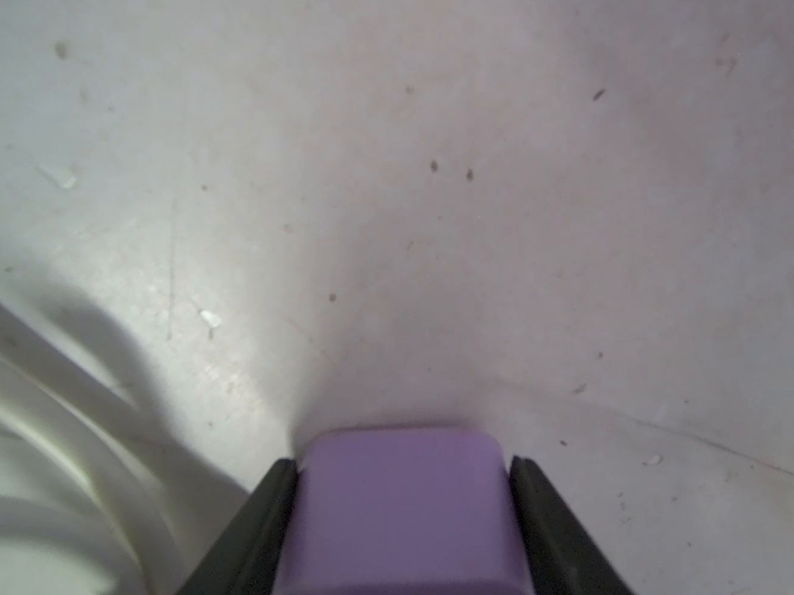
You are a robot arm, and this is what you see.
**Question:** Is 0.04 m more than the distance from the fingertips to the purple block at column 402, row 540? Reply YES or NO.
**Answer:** YES.

